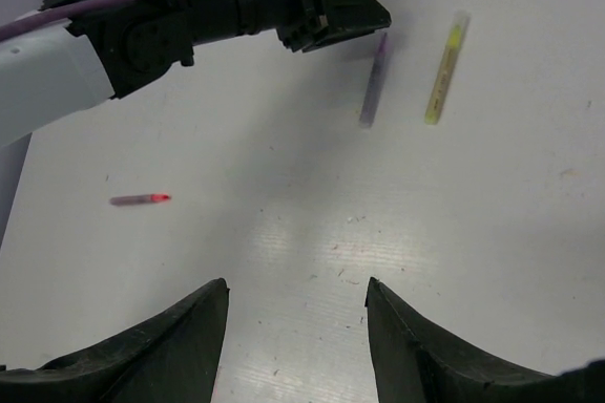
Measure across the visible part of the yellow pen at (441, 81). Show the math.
Actual size: about 12.5 cm
Opposite edges: (429, 124), (463, 11)
Size in the image = sqrt((463 - 429)^2 + (124 - 11)^2) = 118 px
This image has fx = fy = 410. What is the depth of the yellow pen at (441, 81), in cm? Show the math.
Distance from the camera = focal length * actual size / size in the image = 410 * 12.5 / 118 = 43.4 cm
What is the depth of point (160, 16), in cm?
30.0
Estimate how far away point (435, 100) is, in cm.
41.2
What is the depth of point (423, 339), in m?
0.091
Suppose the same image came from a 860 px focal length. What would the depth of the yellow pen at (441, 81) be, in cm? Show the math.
Distance from the camera = focal length * actual size / size in the image = 860 * 12.5 / 118 = 91.1 cm
